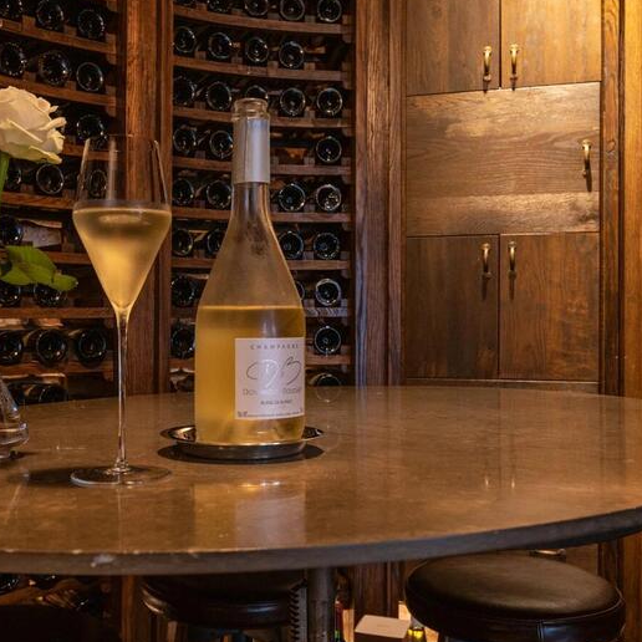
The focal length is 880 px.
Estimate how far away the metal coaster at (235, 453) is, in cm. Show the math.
Edges: (161, 434), (322, 435)
Physical size ≈ 19.4 cm
Apparent size = √((322 - 161)² + (435 - 434)²) = 161 px
Distance = focal length · physical size / apparent size = 880 · 19.4 / 161 = 106.0 cm
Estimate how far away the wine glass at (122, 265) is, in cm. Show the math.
Edges: (120, 135), (120, 485)
Physical size ≈ 38.6 cm
Apparent size = 485 - 135 = 350 px
Distance = focal length · physical size / apparent size = 880 · 38.6 / 350 = 97.1 cm
